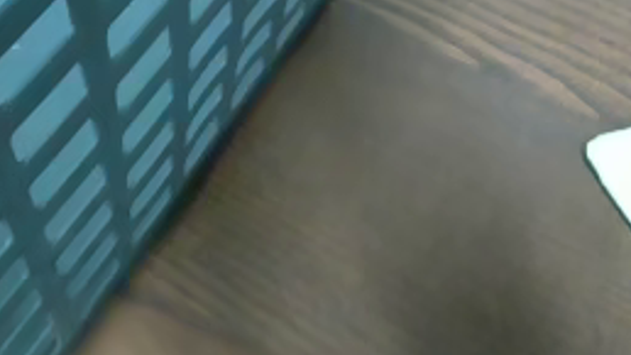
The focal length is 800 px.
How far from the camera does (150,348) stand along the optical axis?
32.0 cm

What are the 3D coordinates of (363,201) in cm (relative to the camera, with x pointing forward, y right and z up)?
(36.4, 2.0, -1.2)

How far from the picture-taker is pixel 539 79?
406 mm

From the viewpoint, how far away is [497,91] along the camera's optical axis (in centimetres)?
40.1

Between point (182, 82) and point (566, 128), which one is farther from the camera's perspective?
point (566, 128)

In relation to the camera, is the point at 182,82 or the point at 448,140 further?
the point at 448,140

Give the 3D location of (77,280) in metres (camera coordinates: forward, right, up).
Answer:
(0.259, -0.081, -0.035)

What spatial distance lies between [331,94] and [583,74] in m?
0.12

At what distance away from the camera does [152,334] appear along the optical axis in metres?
0.32

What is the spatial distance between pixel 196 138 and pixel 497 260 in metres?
0.14

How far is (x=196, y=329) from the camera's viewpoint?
0.33 metres

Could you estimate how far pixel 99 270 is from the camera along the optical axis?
27.5 centimetres

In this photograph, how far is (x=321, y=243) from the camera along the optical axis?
13.83 inches

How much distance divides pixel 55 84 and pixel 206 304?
0.565 feet

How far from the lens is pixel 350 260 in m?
0.35

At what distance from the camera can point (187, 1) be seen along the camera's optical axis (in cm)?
22.5

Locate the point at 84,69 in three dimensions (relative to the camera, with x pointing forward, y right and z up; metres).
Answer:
(0.189, -0.056, 0.026)

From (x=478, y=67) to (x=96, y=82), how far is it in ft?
0.82

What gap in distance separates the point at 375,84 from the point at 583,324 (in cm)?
14.6

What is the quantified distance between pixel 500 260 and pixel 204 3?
0.18 m
